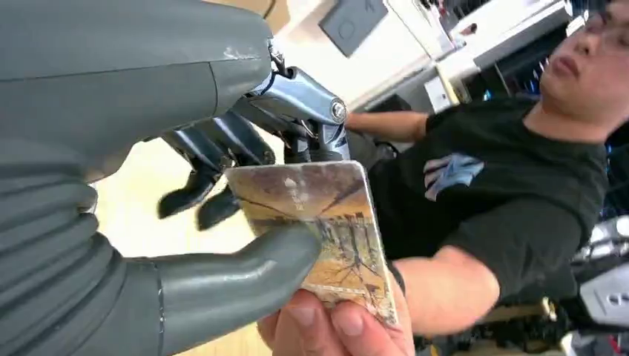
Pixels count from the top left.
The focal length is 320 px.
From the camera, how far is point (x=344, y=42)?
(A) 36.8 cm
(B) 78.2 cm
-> A
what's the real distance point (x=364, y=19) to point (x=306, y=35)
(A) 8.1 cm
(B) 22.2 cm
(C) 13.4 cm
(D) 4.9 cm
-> A
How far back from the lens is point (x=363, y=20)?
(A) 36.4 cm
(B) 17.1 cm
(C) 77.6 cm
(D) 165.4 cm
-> A
